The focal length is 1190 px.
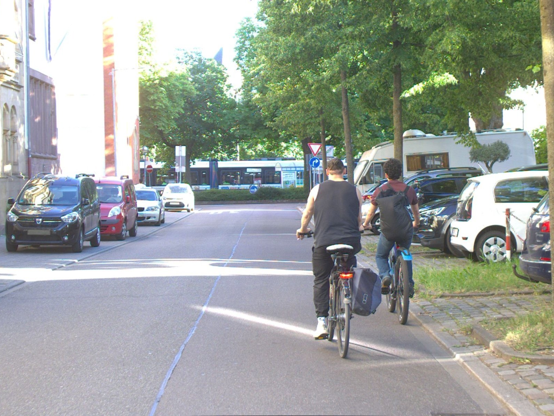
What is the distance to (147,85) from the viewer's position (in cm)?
7030

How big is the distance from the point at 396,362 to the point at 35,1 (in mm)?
31065

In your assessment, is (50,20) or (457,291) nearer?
(457,291)

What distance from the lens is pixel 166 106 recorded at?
73.0 m

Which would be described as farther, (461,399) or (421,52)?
(421,52)

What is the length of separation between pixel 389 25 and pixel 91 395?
1572 cm

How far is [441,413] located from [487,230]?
1113cm

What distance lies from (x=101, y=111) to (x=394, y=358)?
52.7m

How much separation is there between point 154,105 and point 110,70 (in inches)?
570

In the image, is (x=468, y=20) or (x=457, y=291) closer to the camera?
(x=457, y=291)

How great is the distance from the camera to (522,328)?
11.1 metres

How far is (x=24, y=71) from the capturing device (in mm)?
32316

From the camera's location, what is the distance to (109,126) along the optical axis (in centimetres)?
6183

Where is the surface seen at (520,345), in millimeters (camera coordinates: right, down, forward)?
(2138, 1193, 10390)

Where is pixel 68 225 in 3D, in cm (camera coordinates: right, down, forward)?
(-465, 38, 2655)

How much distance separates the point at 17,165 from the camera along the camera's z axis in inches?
1436

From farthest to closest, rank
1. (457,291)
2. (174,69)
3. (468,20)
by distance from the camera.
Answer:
(174,69) > (468,20) > (457,291)

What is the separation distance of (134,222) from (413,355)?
23.6m

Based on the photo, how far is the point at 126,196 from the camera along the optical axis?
3553 cm

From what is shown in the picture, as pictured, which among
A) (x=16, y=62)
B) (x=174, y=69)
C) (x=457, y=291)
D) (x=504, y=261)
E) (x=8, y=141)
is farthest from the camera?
(x=174, y=69)

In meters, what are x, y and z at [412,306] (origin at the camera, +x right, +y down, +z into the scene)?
(1.45, 1.04, 12.69)

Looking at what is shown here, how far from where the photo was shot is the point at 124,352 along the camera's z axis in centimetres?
1076

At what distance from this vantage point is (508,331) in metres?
11.1
